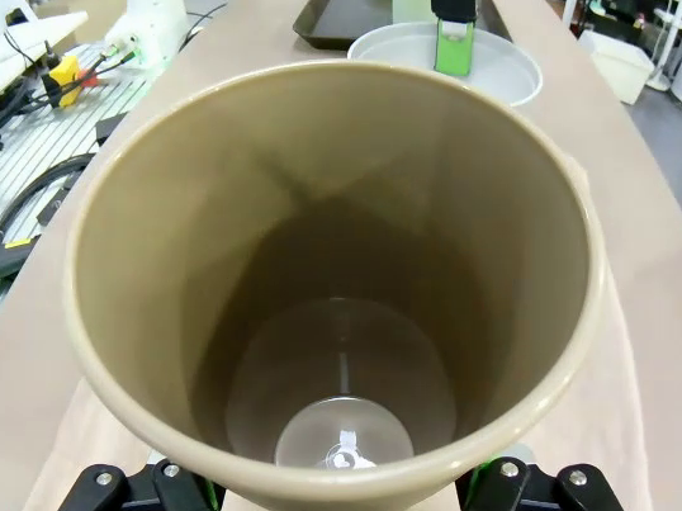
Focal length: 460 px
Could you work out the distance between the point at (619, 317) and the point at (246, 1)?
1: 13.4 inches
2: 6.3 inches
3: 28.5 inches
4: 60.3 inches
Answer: 3: 28.5 inches
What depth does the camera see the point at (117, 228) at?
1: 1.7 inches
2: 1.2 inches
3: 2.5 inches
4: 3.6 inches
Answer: 4: 3.6 inches
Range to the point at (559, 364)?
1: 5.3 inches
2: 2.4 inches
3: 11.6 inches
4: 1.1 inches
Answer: 2: 2.4 inches
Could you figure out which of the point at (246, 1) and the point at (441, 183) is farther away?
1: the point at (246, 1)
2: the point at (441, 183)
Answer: 1: the point at (246, 1)
